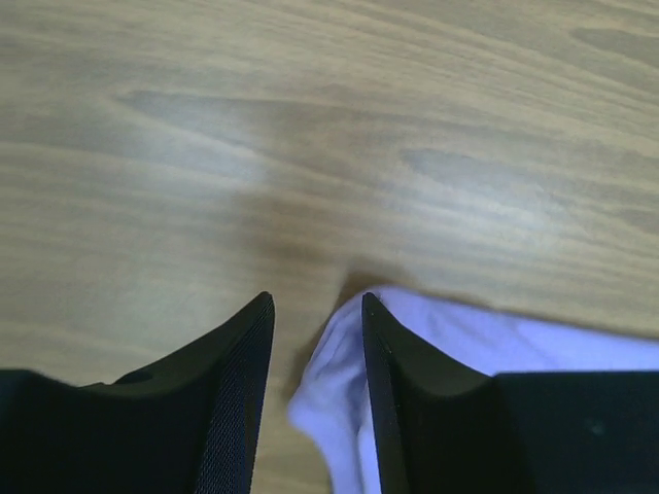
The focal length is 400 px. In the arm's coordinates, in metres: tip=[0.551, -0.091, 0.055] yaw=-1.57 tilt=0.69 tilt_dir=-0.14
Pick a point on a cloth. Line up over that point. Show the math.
Cloth: pixel (492, 342)
Where the gripper would land: (309, 267)
Gap right in the image: about 0.095 m
Gap up in the image: about -0.043 m
Image right, in the arm's axes = (cos(yaw), sin(yaw)) = (cos(-1.57), sin(-1.57)) = (0.001, -1.000)
Image up, in the arm's axes = (-sin(yaw), cos(yaw)) = (1.000, 0.001)
Move = gap right * image right + gap up * image up = 0.095 * (0.001, -1.000) + (-0.043) * (1.000, 0.001) = (-0.043, -0.095) m
Goal = tip + move = (0.551, -0.091) + (-0.043, -0.095) = (0.508, -0.186) m
Distance to move = sqrt((-0.043)^2 + (-0.095)^2) = 0.104 m
Lined up already (within 0.02 m)? 0.104 >= 0.02, so no
